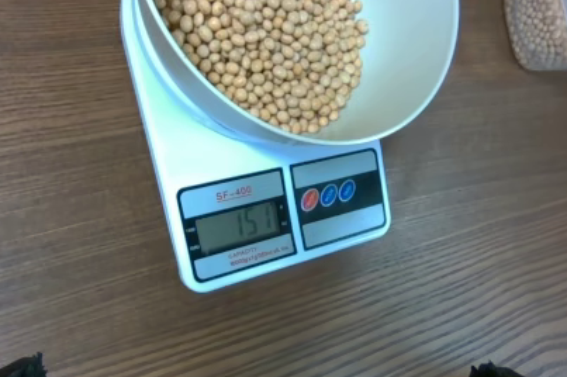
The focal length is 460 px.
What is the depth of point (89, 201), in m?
0.256
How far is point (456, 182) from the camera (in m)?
0.367
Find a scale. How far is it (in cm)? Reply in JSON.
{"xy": [272, 204], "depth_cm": 27.9}
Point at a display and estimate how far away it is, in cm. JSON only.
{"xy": [246, 224], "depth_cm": 27.3}
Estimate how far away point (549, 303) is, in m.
0.404
